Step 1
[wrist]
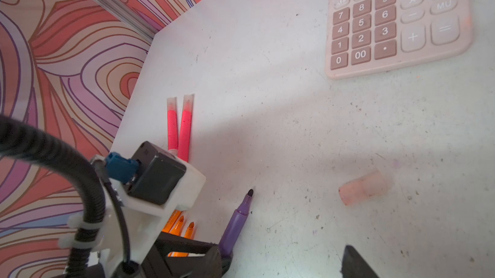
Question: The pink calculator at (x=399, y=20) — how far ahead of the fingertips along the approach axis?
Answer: ~0.151 metres

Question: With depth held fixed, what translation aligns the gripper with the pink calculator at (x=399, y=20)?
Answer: 0.114 metres to the right / 0.097 metres up

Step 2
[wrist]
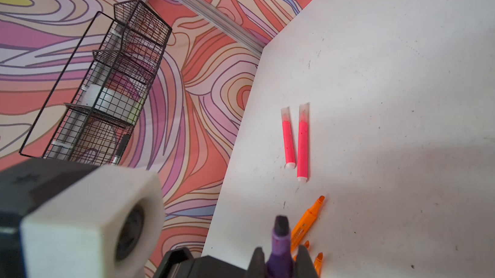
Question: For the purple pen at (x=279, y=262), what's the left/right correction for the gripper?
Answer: 0.002 metres to the right

